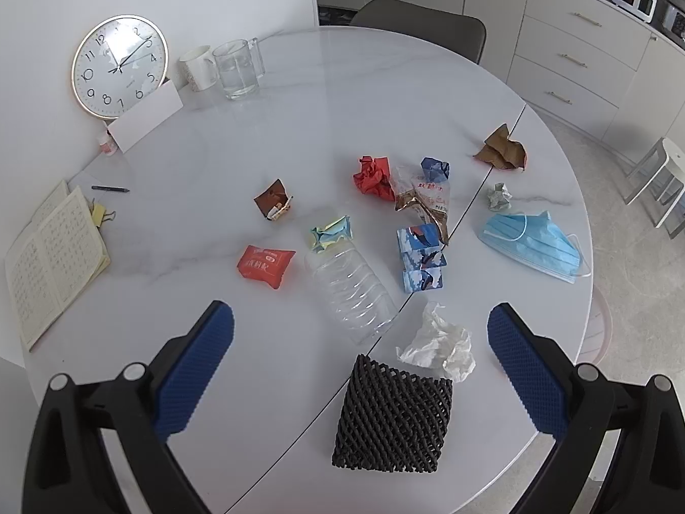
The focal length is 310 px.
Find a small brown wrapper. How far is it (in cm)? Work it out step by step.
Position in the image: (273, 202)
Endpoints: (261, 212), (285, 192)
Apparent size = sqrt((285 - 261)**2 + (212 - 192)**2) = 31 px
True size ~ 4.6 cm
Depth = focal length * true size / apparent size = 310 * 4.6 / 31 = 46.0 cm
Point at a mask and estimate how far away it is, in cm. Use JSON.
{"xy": [532, 241], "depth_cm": 36.5}
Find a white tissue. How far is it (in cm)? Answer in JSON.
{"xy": [442, 346], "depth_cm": 31.1}
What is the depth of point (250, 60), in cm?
59.8
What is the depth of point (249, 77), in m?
0.62
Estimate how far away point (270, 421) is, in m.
0.29
